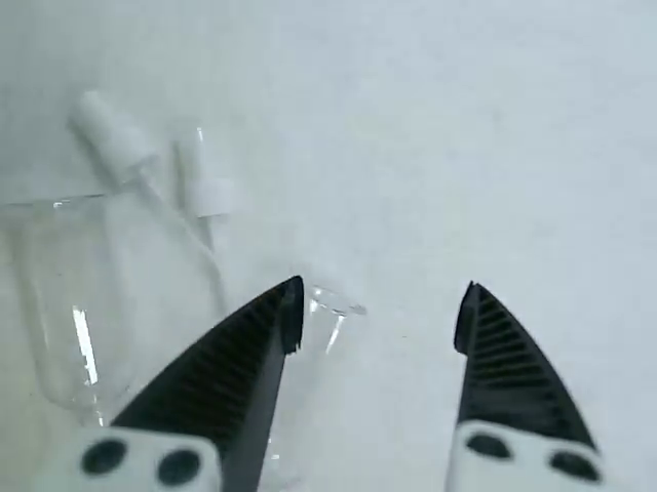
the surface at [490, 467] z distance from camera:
73 mm
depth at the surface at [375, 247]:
240 mm
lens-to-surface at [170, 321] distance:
233 mm
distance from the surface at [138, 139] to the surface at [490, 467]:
211 mm
